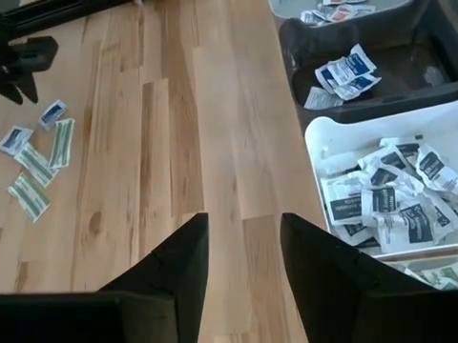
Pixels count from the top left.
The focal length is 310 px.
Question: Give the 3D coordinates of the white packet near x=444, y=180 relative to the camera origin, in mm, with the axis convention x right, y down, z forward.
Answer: [222, 9, 302]

